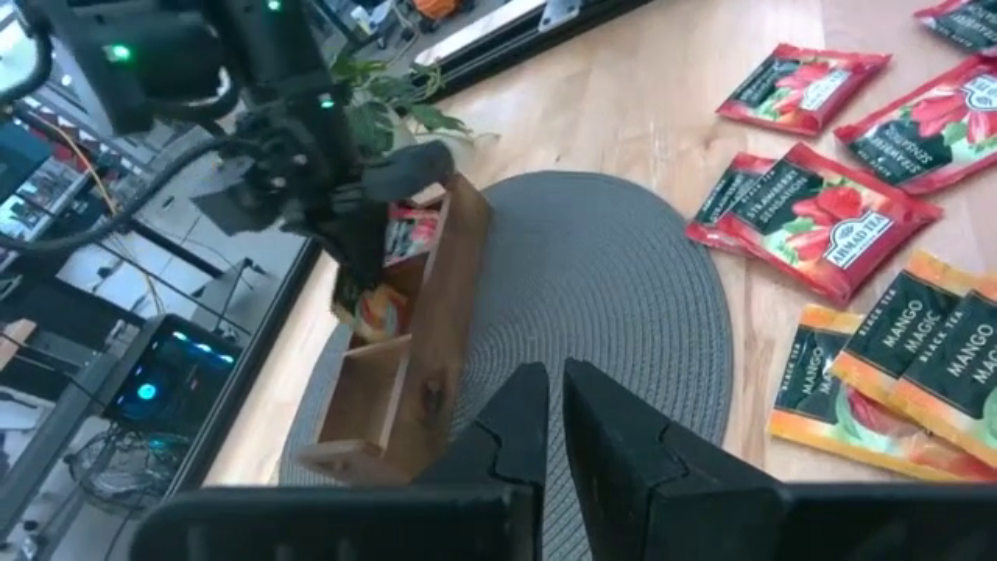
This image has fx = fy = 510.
Input: What displacement of the top red strawberry sachet @ (x=923, y=141), in camera-frame left/right, up/down and forward/back, would make it coincide with the logo @ (x=857, y=232)? Measure in centimetres.
Output: left 3.9 centimeters, down 4.7 centimeters, back 0.8 centimeters
Input: Does the logo measure more than 3 centimeters in width? Yes or no?
Output: no
